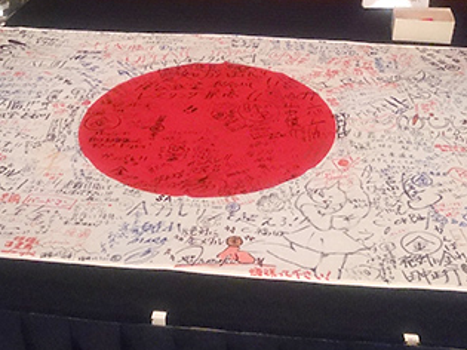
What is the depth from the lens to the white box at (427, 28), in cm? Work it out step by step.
Opposite edges: (391, 24), (454, 26)
Actual size across the view ~ 19.0 cm
Size in the image = sqrt((454 - 391)**2 + (26 - 24)**2) = 63 px
Focal length ~ 580 px
Depth = focal length * actual size / size in the image = 580 * 19.0 / 63 = 174.9 cm
